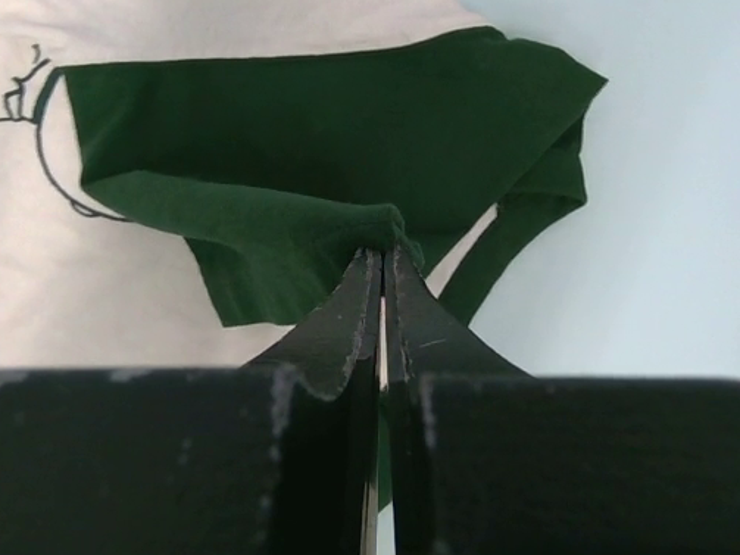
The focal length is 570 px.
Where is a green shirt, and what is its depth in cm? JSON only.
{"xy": [321, 152], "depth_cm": 30.1}
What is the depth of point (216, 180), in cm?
28.9
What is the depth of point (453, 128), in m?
0.312
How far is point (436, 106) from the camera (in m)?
0.310
